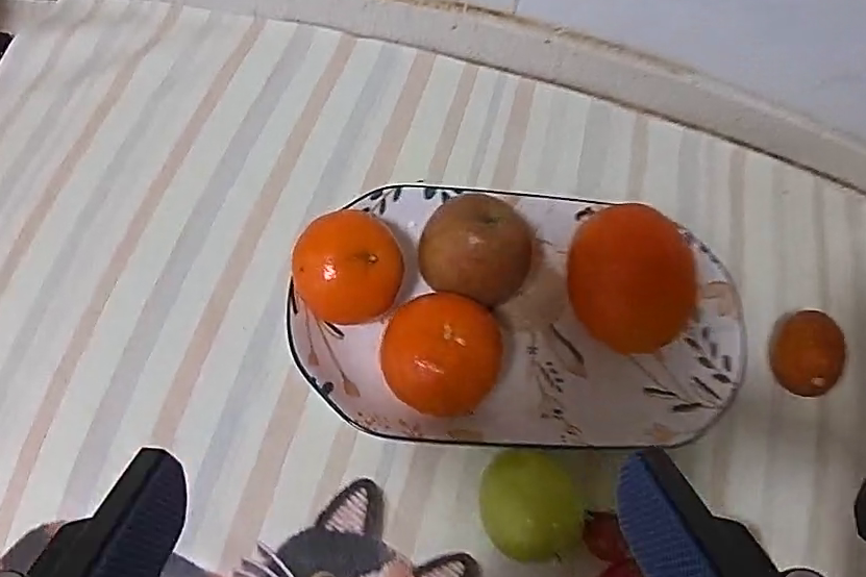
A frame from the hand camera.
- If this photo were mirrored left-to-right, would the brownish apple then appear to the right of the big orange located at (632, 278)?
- yes
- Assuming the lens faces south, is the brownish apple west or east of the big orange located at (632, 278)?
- east
